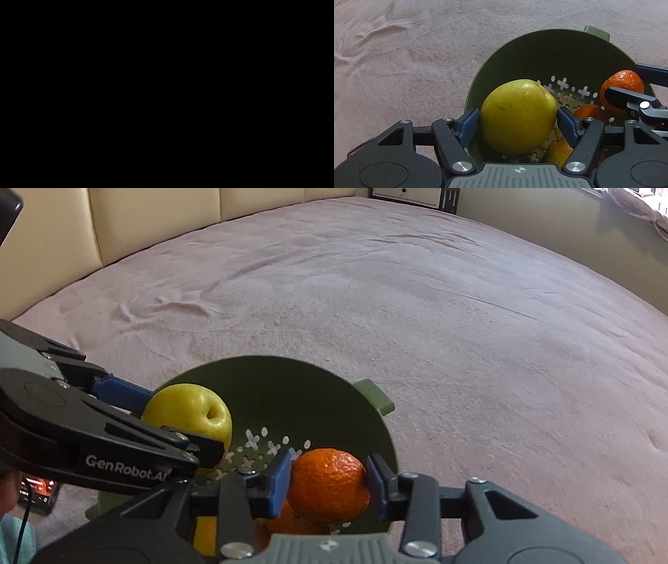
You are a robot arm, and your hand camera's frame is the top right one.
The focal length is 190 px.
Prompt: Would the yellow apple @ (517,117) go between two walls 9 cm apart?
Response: Yes

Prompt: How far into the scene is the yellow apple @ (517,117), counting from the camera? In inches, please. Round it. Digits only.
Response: 5

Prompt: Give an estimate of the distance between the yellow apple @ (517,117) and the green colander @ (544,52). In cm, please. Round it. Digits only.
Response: 12

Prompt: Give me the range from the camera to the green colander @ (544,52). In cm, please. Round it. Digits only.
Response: 23

